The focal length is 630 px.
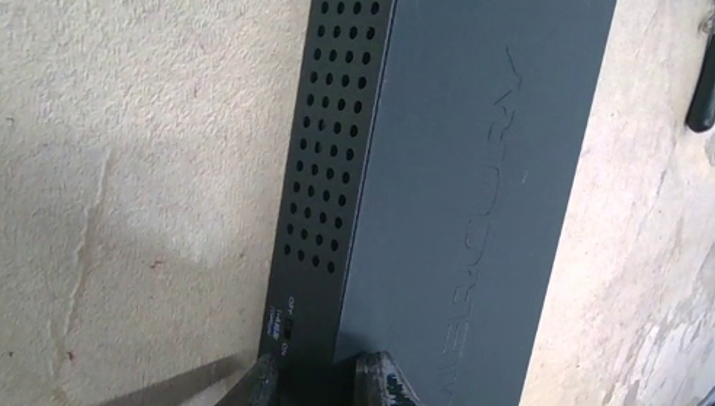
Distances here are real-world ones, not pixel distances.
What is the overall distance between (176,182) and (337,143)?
0.114 feet

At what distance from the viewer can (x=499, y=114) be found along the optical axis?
16.2 cm

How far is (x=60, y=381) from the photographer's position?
0.118 m

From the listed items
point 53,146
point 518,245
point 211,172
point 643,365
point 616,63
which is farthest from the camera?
point 643,365

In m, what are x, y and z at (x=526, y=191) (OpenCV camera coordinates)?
(0.048, -0.003, 0.180)

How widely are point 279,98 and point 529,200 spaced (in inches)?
3.20

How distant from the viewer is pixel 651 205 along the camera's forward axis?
1.105 ft

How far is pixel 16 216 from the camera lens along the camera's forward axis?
10.7cm

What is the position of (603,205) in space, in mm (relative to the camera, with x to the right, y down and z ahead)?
(115, 2, 290)

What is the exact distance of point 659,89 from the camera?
0.306m

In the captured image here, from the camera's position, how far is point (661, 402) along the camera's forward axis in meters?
0.459

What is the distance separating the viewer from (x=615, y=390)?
0.370m

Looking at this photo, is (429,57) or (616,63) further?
(616,63)

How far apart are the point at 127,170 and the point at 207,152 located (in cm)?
1.8

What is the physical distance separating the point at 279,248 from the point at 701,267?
0.402 metres

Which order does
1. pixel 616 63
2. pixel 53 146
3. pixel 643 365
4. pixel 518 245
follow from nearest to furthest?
pixel 53 146 < pixel 518 245 < pixel 616 63 < pixel 643 365

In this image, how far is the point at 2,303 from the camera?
10.8 cm

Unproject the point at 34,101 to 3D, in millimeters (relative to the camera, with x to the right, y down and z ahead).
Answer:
(-54, -17, 106)

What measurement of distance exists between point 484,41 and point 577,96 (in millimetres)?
52

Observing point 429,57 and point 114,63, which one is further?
point 429,57

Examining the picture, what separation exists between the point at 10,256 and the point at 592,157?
0.230 metres

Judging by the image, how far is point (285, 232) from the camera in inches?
5.80

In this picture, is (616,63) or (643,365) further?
(643,365)
